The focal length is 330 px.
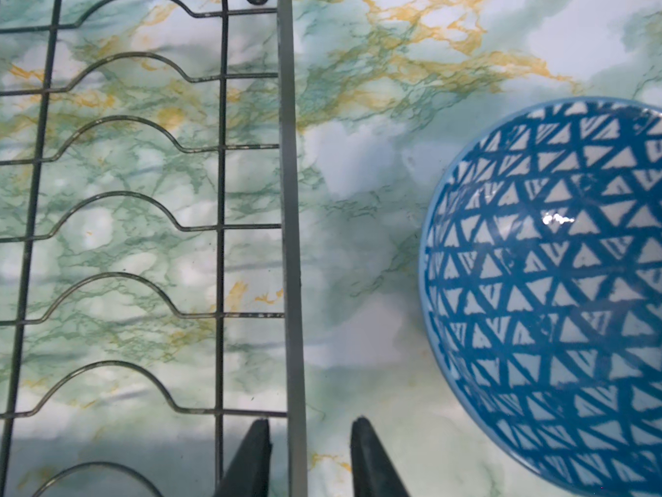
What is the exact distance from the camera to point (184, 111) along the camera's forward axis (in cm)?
17.2

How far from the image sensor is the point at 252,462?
0.254ft

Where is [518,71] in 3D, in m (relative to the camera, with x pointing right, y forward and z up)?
(0.103, 0.195, 0.092)

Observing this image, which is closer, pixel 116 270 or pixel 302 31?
pixel 116 270

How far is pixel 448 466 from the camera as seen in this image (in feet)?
0.491

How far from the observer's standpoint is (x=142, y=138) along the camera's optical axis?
16.8cm

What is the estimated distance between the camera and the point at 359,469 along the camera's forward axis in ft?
0.245

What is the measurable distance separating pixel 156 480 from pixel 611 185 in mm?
233

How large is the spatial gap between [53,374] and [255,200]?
125 mm

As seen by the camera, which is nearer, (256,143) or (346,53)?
(256,143)

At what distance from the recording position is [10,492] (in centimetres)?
13.3

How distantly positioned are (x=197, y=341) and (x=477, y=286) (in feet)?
0.433

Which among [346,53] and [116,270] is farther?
[346,53]

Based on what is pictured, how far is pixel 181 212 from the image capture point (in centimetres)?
16.2

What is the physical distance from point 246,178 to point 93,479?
149 mm

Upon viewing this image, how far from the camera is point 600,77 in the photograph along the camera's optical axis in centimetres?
19.5

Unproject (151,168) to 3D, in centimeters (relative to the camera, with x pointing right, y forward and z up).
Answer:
(-9.6, 16.5, 4.0)
